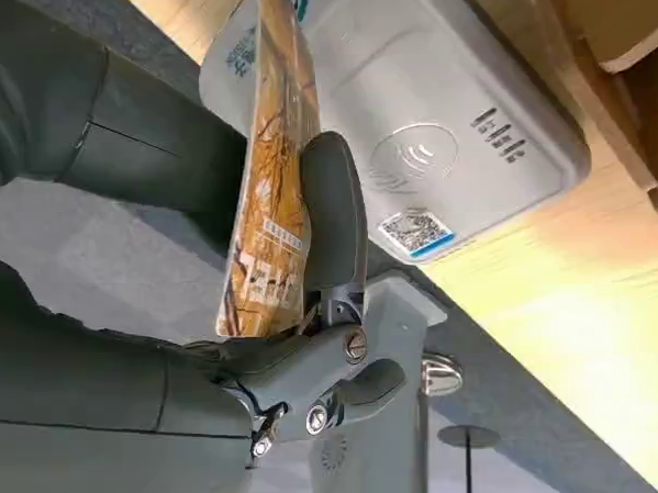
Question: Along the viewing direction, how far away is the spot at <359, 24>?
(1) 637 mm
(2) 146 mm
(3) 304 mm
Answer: (2)

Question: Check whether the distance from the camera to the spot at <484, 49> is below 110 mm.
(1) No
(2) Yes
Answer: (1)

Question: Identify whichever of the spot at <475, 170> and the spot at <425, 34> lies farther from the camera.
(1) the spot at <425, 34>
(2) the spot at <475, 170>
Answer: (2)

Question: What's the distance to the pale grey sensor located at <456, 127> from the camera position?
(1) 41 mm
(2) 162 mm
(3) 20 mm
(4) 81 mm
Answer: (2)

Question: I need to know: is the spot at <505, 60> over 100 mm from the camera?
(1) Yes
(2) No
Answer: (1)

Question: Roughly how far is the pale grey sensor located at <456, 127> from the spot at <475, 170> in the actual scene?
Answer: 19 mm

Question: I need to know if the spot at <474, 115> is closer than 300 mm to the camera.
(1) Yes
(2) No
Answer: (1)

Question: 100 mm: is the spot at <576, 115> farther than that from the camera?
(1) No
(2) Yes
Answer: (2)

